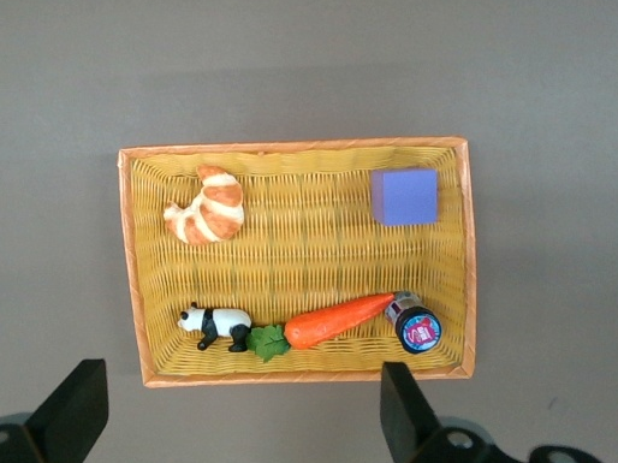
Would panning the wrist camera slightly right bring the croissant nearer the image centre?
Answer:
No.
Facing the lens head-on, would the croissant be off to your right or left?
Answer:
Right.
